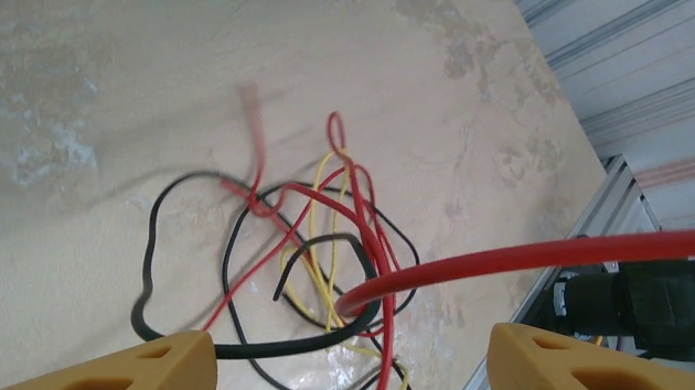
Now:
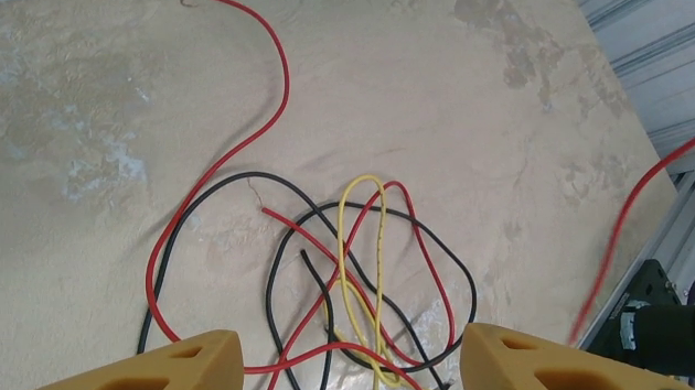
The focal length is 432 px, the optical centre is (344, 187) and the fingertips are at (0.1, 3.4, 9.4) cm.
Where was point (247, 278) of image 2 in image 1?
[199, 257]
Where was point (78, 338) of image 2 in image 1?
[32, 316]
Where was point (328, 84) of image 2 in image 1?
[275, 74]
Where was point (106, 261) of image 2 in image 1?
[58, 242]
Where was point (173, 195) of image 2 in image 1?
[124, 180]
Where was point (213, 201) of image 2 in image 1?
[164, 185]
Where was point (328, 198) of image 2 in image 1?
[276, 181]
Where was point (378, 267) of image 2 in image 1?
[333, 246]
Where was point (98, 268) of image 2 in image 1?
[51, 249]
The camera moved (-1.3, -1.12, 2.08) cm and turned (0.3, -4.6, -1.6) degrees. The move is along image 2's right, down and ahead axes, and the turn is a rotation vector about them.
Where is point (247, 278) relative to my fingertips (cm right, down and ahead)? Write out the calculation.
Same point in image 1: (199, 257)
Lens distortion: small
Without the rotation = (199, 257) rotated by (-0.3, 4.6, 1.6) degrees = (235, 254)
Shift in y = 254 - 278 = -24 px
Pixels from centre = 254 - 187 = 67 px
Depth = (focal length * move down - pixels from centre * move ahead) / shift = (432 * (-1.12) - 67 * 2.08) / (-24) = (-483.84 - 139.36) / (-24) = -623.2 / (-24) = 26.0 cm
Right of the camera = (x - centre x) * depth / focal length = (247 - 344) * 26.0 / 432 = -5.8 cm
Down from the camera = (y - centre y) * depth / focal length = (278 - 187) * 26.0 / 432 = 5.5 cm
From the fingertips = (right, down, depth) - fingertips = (-5.8, 5.5, 26.0) - (0.1, 3.4, 9.4) = (-5.9, 2.1, 16.6) cm
If I closed now, would that point be between the fingertips? no
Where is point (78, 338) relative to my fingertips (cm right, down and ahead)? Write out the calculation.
Same point in image 1: (32, 316)
Lens distortion: small
Without the rotation = (32, 316) rotated by (-0.3, 4.6, 1.6) degrees = (78, 304)
Shift in y = 304 - 338 = -34 px
Pixels from centre = 304 - 187 = 117 px
Depth = (focal length * move down - pixels from centre * move ahead) / shift = (432 * (-1.12) - 117 * 2.08) / (-34) = (-483.84 - 243.36) / (-34) = -727.2 / (-34) = 21.4 cm
Right of the camera ≈ -13.3 cm
Down from the camera ≈ 7.6 cm
From the fingertips = (right, down, depth) - fingertips = (-13.3, 7.6, 21.4) - (0.1, 3.4, 9.4) = (-13.4, 4.2, 12.0) cm
If I closed now, would that point be between the fingertips? no
